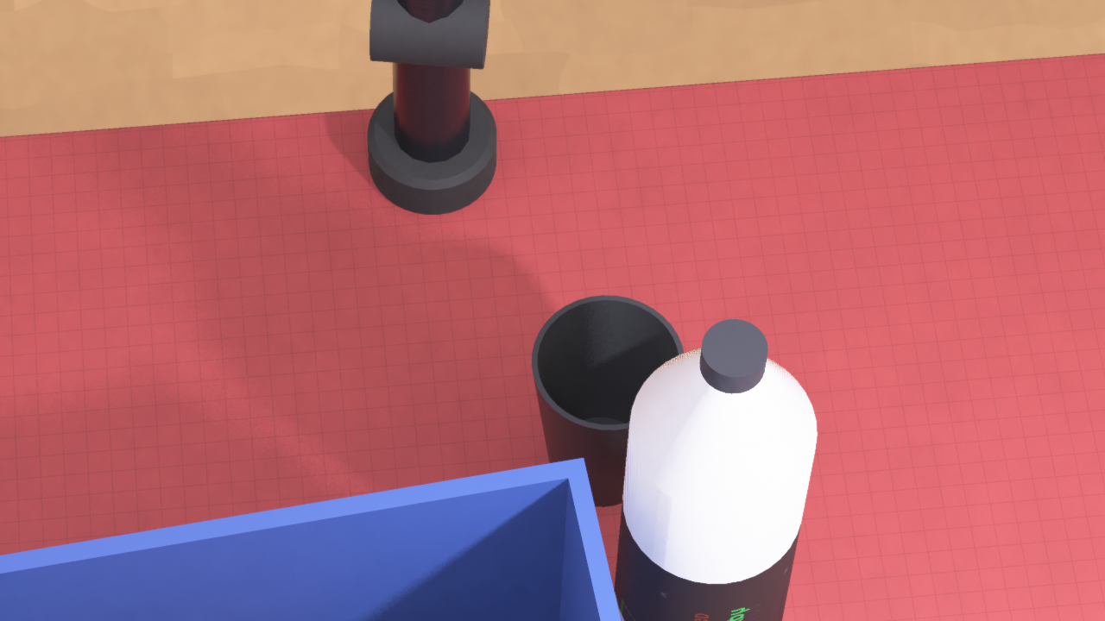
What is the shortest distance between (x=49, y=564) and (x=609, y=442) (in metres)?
0.320

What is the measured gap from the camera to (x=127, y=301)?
194.7 centimetres

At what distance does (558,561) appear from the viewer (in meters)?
1.732

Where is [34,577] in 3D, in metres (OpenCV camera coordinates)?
(-0.240, 0.124, 1.633)

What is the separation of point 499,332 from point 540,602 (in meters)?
0.220

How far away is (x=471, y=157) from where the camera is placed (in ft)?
6.422

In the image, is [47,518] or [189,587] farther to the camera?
[47,518]

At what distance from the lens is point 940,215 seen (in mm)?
1987

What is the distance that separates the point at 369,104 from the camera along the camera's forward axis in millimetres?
2944

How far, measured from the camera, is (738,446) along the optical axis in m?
1.613

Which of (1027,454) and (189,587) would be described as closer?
(189,587)

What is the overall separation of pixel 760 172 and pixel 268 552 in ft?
1.523

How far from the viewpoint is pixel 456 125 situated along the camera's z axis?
1.931 m

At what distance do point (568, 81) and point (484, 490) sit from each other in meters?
1.340

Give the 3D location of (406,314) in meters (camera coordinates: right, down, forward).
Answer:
(-0.081, 0.002, 1.947)

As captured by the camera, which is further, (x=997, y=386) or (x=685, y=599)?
(x=997, y=386)

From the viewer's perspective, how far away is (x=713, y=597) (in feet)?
5.623
